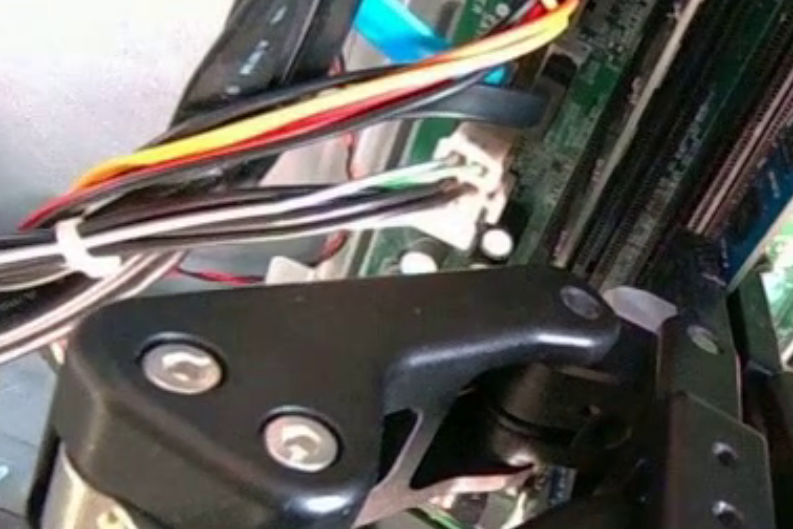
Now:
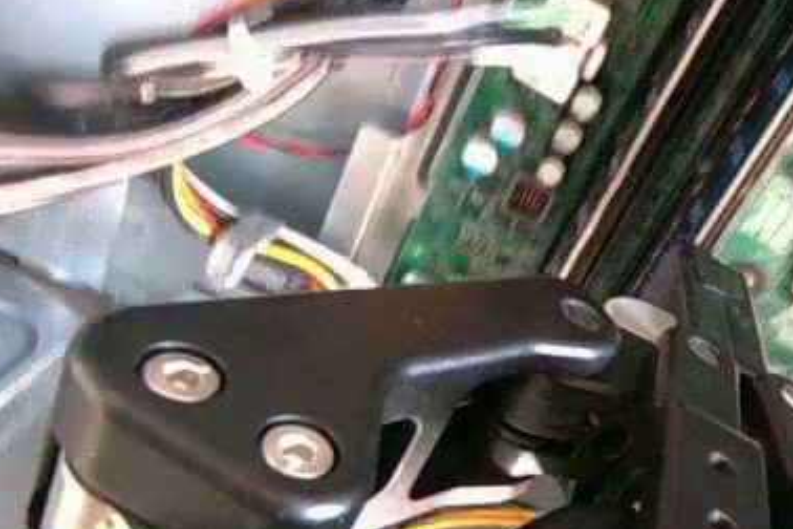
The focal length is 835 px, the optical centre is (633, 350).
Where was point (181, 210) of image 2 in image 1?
hidden
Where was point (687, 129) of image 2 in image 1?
[613, 257]
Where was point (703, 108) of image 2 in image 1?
[629, 235]
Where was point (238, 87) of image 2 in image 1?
[87, 269]
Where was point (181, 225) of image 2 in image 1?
hidden
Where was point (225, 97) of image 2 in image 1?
[73, 282]
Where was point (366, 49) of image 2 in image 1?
[217, 231]
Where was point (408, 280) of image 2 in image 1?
hidden
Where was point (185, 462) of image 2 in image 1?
on the gripper
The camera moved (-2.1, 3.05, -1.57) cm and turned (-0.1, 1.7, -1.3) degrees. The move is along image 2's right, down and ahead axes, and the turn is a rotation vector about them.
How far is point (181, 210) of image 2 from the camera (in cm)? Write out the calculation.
Match in image 1: hidden, so can't triangulate
Depth ≈ 17.7 cm
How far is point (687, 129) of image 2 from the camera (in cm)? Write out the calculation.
Match in image 1: (613, 257)
Lens distortion: small
Corrected for the turn = (613, 257) rotated by (0.1, -1.7, 1.3) degrees = (590, 255)
Disparity in y = 255 - 129 = 126 px
Pixels from centre = 255 - 350 = -95 px
Depth = (focal length * move down - pixels from centre * move ahead) / disparity = (835 * 3.05 - (-95) * (-1.57)) / 126 = (2546.75 - 149.15) / 126 = 2397.6 / 126 = 19.0 cm
